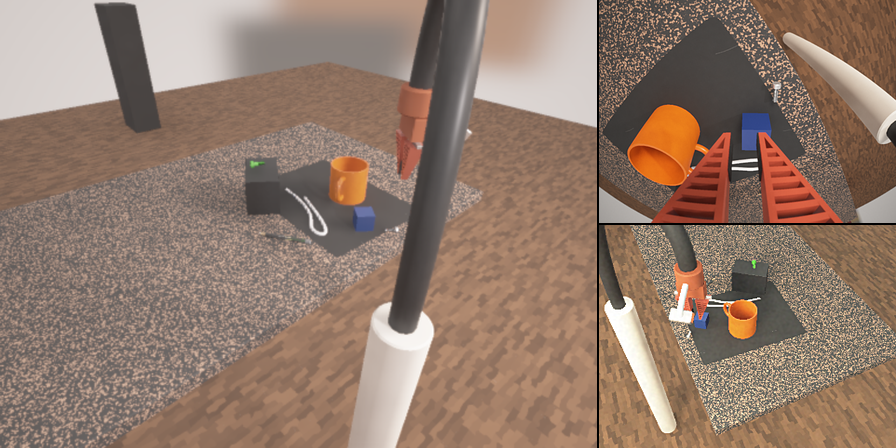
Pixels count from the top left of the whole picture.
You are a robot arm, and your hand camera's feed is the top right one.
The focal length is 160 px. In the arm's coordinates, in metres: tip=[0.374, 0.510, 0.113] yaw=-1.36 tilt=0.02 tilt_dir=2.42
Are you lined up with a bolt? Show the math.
Bolt: at (775, 92)
Spot straight below the gripper: (745, 78)
Error right in the image: about 0.039 m
Error up in the image: about -0.015 m
Image right, in the arm's axes = (cos(yaw), sin(yaw)) = (cos(-1.36), sin(-1.36)) = (0.209, -0.978)
Image up, in the arm's axes = (-sin(yaw), cos(yaw)) = (0.978, 0.209)
Move = error right * image right + error up * image up = 0.039 * (0.209, -0.978) + (-0.015) * (0.978, 0.209) = (-0.007, -0.041) m
Target = tip + move = (0.374, 0.510) + (-0.007, -0.041) = (0.367, 0.469) m
Distance to move = sqrt((-0.007)^2 + (-0.041)^2) = 0.042 m
Lined up (within 0.02 m)? 0.042 >= 0.02, so no
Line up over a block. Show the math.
Block: at (753, 127)
Spot straight below the gripper: (745, 78)
Error right in the image: about 0.011 m
Error up in the image: about -0.053 m
Image right, in the arm's axes = (cos(yaw), sin(yaw)) = (cos(-1.36), sin(-1.36)) = (0.209, -0.978)
Image up, in the arm's axes = (-sin(yaw), cos(yaw)) = (0.978, 0.209)
Move = error right * image right + error up * image up = 0.011 * (0.209, -0.978) + (-0.053) * (0.978, 0.209) = (-0.050, -0.022) m
Target = tip + move = (0.374, 0.510) + (-0.050, -0.022) = (0.324, 0.488) m
Distance to move = sqrt((-0.050)^2 + (-0.022)^2) = 0.055 m
Lined up before moving (within 0.02 m)? 0.055 >= 0.02, so no
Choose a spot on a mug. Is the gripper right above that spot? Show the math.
Mug: at (669, 139)
Spot straight below the gripper: (745, 78)
Error right in the image: about -0.089 m
Error up in the image: about -0.047 m
Image right, in the arm's axes = (cos(yaw), sin(yaw)) = (cos(-1.36), sin(-1.36)) = (0.209, -0.978)
Image up, in the arm's axes = (-sin(yaw), cos(yaw)) = (0.978, 0.209)
Move = error right * image right + error up * image up = -0.089 * (0.209, -0.978) + (-0.047) * (0.978, 0.209) = (-0.065, 0.077) m
Target = tip + move = (0.374, 0.510) + (-0.065, 0.077) = (0.309, 0.587) m
Distance to move = sqrt((-0.065)^2 + 0.077^2) = 0.101 m
Lined up (within 0.02 m)? 0.101 >= 0.02, so no
